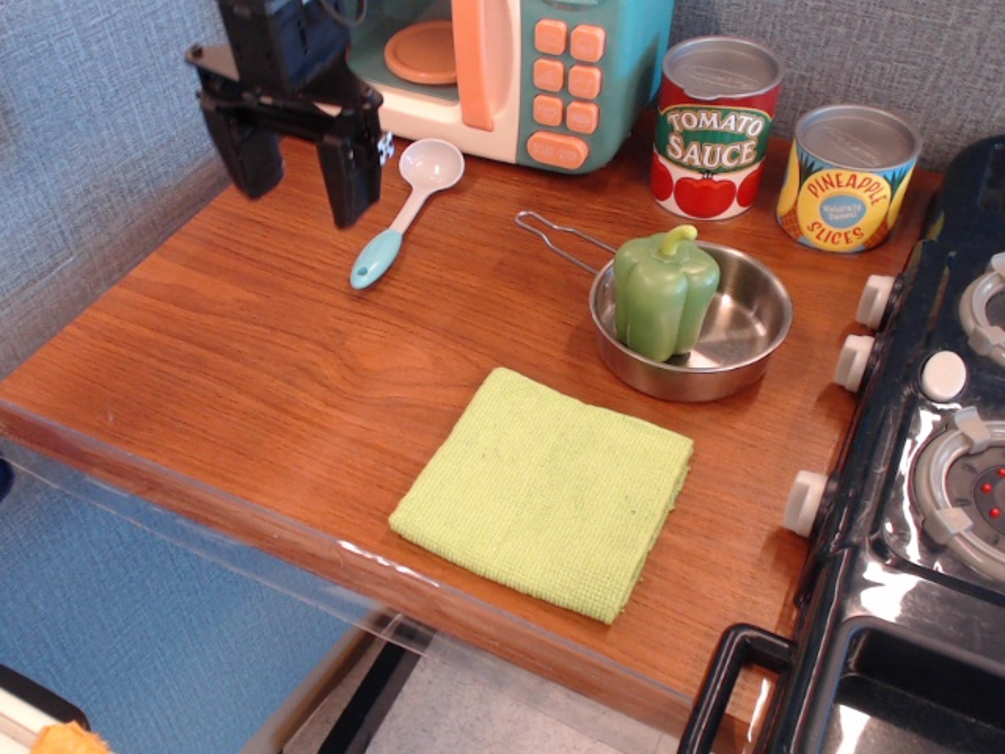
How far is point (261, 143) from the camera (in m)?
0.452
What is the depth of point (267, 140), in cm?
45.5
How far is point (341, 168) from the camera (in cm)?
40.7
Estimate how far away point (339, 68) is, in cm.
40.9
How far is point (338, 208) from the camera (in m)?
0.429
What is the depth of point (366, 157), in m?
0.409
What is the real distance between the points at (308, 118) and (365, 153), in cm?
3.3
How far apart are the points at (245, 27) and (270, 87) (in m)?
0.026
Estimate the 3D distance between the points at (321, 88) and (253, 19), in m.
0.038
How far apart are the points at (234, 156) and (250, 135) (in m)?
0.015
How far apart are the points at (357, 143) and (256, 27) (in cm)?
5.9
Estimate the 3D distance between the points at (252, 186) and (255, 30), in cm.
9.2
